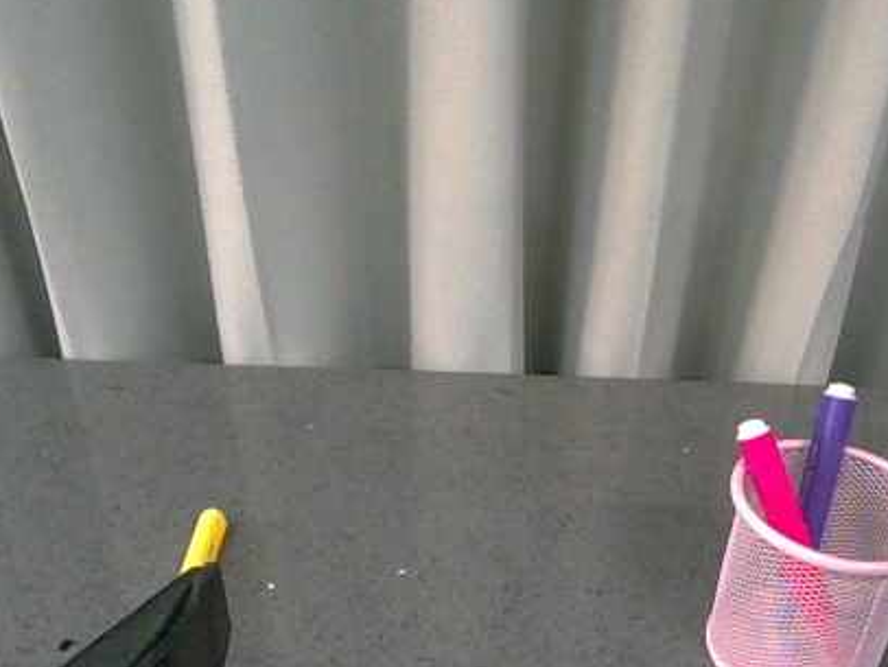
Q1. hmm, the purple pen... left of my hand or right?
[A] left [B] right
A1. [B] right

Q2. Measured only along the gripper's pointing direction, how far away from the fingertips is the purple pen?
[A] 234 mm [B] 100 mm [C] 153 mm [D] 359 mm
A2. [A] 234 mm

